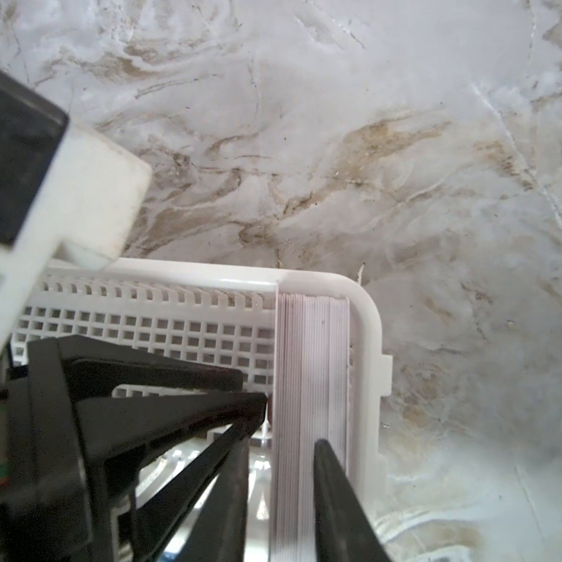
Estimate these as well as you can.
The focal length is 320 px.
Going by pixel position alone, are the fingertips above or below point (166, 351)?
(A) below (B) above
(A)

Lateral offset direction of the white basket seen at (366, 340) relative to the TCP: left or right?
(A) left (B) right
(B)

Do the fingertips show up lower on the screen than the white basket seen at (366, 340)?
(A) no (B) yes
(B)

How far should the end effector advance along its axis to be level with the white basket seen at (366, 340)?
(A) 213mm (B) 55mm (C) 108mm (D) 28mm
(D)

